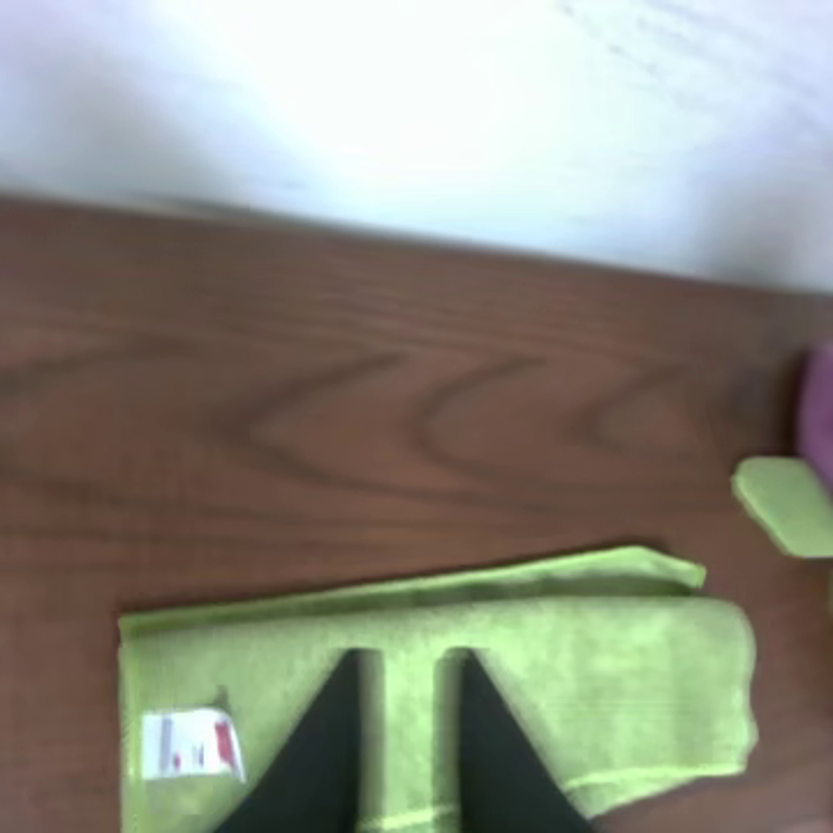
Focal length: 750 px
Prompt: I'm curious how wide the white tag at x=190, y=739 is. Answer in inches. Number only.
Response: 0.8

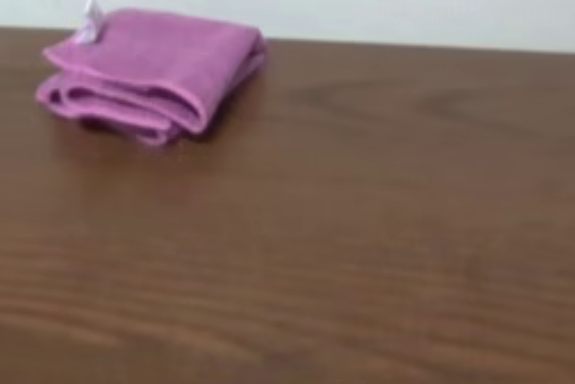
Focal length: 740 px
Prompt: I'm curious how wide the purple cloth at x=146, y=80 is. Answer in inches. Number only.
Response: 4.6

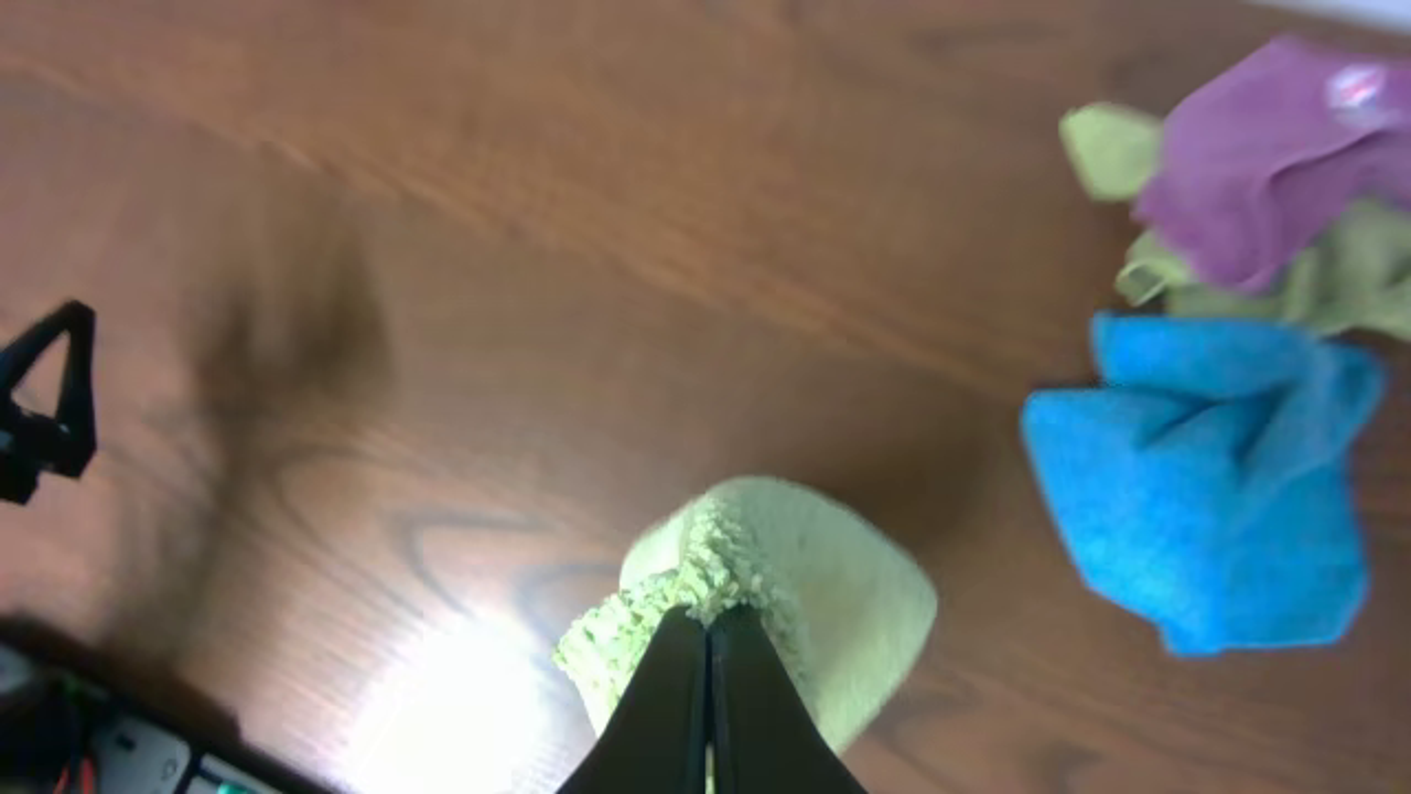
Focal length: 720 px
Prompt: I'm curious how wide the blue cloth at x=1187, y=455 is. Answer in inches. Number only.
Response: 7.0

